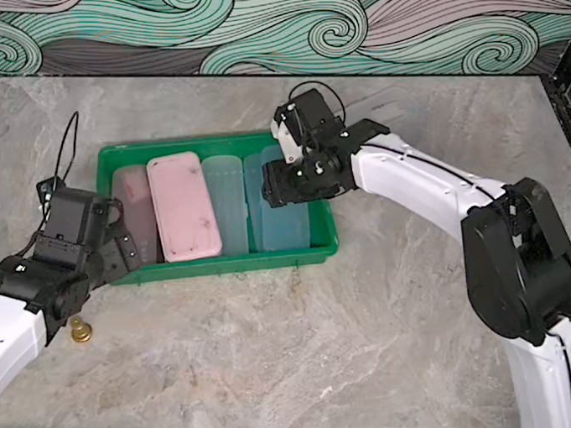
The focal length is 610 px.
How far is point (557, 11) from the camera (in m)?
1.16
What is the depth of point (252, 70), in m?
1.26
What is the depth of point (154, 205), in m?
0.98
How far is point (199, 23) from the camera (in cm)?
118.1
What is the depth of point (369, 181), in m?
0.70
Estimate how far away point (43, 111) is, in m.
1.18
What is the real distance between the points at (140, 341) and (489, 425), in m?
0.49
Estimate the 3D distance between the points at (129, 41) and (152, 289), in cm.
51.7
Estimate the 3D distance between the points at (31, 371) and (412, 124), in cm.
77.0
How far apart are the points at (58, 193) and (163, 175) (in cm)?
38.8
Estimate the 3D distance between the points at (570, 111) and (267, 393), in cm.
85.0
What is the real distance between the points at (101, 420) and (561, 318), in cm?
59.0
